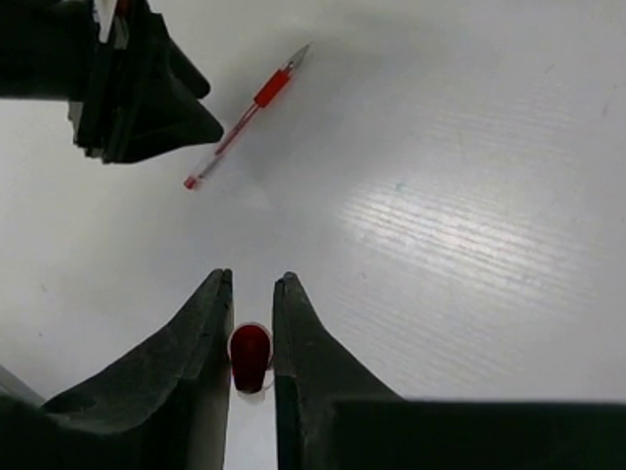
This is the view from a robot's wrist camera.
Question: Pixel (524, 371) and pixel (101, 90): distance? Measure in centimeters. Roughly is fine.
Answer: 27

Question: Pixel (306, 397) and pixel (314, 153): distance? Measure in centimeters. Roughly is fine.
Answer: 36

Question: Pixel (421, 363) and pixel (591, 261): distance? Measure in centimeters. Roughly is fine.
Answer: 11

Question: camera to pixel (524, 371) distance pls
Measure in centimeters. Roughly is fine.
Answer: 35

